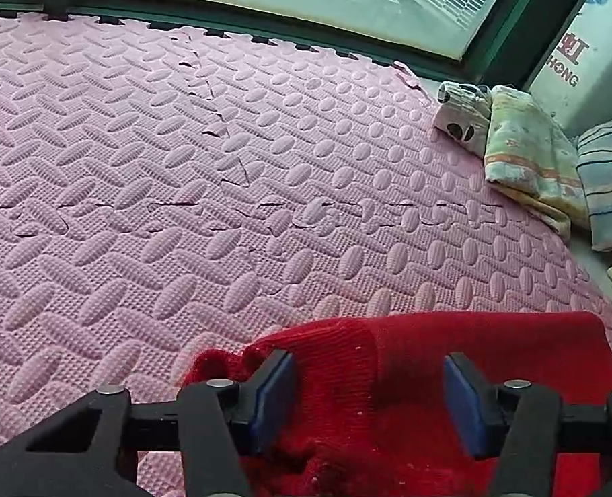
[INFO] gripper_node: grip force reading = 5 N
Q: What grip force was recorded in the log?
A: The log recorded a grip force of 5 N.
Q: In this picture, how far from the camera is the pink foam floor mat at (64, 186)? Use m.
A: 0.270
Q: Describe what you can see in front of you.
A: A red knit fabric item lies near my gripper's two fingers on pink, textured interlocking foam mats. Several folded fabric items, some patterned and one striped, sit along the right side. Behind the mats there is a dark green frame with a pale panel, and a whitish surface with red lettering is at the upper right.
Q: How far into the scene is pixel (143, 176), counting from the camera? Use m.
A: 0.302
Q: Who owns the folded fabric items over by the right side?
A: I can't tell from the photo who owns them.
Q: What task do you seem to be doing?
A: I seem to be handling or folding fabric items, with the red one currently at my gripper.
